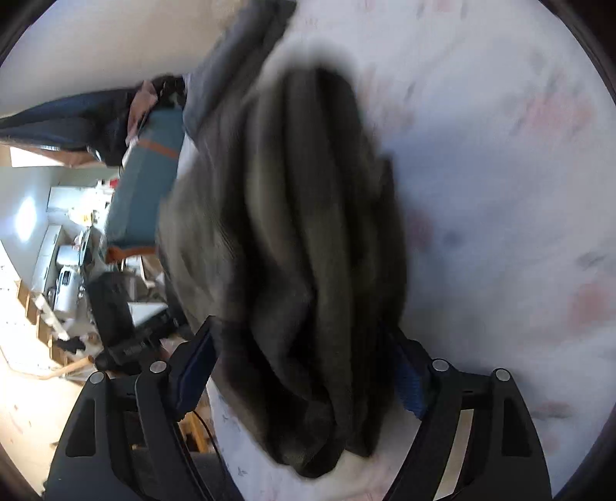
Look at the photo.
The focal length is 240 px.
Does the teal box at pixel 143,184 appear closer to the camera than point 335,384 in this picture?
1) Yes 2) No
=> 2)
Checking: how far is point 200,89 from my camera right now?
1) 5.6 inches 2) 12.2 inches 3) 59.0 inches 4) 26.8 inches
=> 2)
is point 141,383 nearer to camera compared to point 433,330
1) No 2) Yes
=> 2)
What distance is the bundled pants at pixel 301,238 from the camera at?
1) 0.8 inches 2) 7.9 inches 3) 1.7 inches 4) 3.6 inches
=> 4)
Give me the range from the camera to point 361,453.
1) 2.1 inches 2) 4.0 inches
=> 2)
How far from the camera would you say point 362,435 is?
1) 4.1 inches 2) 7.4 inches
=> 1)
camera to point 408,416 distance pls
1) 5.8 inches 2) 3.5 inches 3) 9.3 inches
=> 2)
